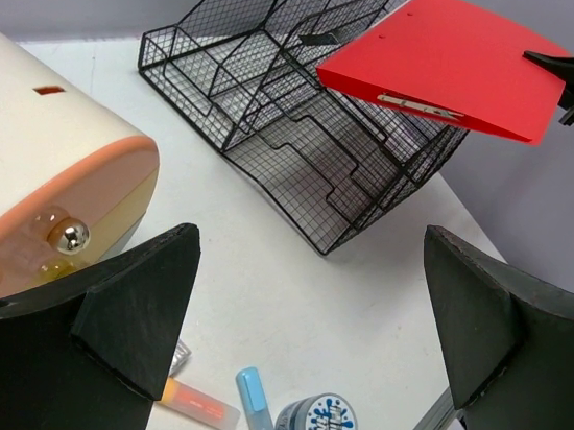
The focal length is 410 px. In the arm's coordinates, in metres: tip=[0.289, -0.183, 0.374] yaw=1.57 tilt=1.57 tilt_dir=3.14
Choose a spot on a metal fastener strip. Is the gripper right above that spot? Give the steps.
Metal fastener strip: at (415, 106)
Going straight down, the gripper lands at: (138, 409)
Error right in the image ≈ 0.148 m
Error up in the image ≈ 0.235 m
Image right, in the arm's axes = (cos(yaw), sin(yaw)) = (cos(1.57), sin(1.57)) = (0.001, 1.000)
Image up, in the arm's axes = (-sin(yaw), cos(yaw)) = (-1.000, 0.001)
Move = error right × image right + error up × image up = 0.148 × (0.001, 1.000) + 0.235 × (-1.000, 0.001) = (-0.235, 0.148) m
New position = tip + move = (0.289, -0.183) + (-0.235, 0.148) = (0.054, -0.035) m
Length of the move = √((-0.235)² + 0.148²) = 0.278 m
Lined up (within 0.02 m)? 0.278 ≥ 0.02, so no
